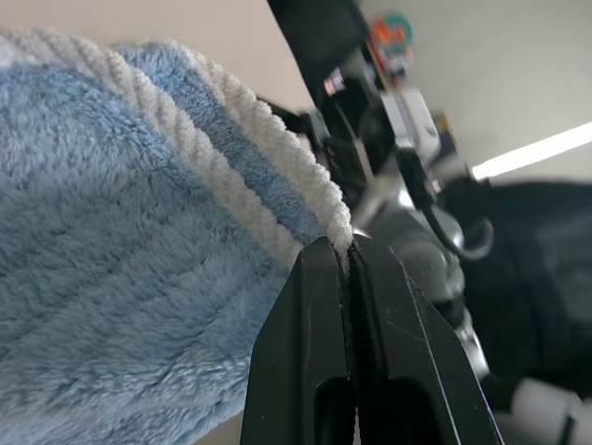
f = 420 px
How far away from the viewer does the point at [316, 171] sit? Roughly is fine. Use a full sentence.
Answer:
The camera is separated from the point at [316, 171] by 4 inches.
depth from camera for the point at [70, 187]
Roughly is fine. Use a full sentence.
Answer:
Measured from the camera, the point at [70, 187] is 4 inches away.
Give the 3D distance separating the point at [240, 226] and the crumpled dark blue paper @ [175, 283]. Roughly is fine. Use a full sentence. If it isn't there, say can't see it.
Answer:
can't see it
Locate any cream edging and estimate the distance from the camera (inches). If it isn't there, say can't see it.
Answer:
[304, 170], 4 inches
